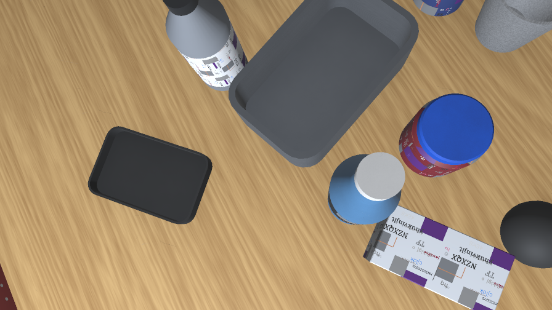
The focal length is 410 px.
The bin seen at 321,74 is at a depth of 509mm.
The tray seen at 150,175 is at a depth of 511mm.
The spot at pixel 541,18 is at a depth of 466mm.
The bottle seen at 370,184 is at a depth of 255mm.
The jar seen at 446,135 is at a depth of 385mm.
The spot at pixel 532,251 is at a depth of 396mm.
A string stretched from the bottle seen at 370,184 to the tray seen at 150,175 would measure 336mm.
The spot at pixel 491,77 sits 488mm from the camera.
